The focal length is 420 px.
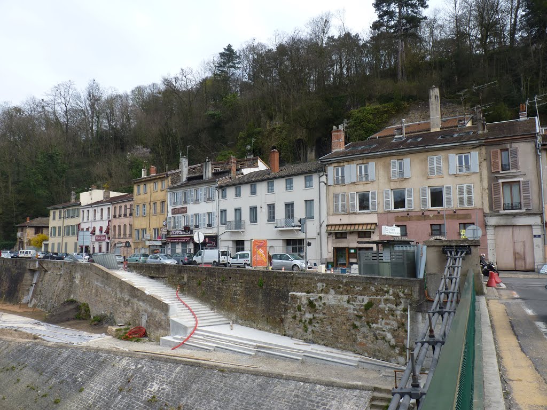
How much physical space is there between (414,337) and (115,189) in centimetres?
5213

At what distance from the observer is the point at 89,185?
60656mm

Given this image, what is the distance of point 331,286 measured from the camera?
1592 centimetres

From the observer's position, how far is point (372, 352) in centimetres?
1434

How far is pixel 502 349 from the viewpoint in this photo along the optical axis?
6871mm

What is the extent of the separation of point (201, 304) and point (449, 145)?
18.8 metres

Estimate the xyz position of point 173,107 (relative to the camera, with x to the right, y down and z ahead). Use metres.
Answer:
(-13.96, -13.66, 59.34)

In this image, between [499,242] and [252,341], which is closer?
[252,341]

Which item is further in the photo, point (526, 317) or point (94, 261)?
point (94, 261)

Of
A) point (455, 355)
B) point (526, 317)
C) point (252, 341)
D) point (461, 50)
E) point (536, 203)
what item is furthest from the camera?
point (461, 50)

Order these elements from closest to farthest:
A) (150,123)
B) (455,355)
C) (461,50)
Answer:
(455,355) → (461,50) → (150,123)

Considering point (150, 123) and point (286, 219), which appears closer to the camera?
point (286, 219)

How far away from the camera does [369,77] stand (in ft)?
147

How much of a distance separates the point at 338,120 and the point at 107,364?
3318 centimetres

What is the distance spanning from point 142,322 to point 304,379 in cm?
1237

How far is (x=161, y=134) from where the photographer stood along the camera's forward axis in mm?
58000

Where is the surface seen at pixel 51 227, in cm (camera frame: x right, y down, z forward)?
(-2987, 298, 5700)

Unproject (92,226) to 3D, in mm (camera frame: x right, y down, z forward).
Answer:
(-22483, 2682, 52500)

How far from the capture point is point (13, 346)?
19156 millimetres

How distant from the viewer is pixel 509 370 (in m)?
5.64

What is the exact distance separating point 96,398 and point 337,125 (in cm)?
3391

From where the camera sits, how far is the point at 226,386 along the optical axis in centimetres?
1223

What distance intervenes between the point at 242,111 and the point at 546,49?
31.6 metres
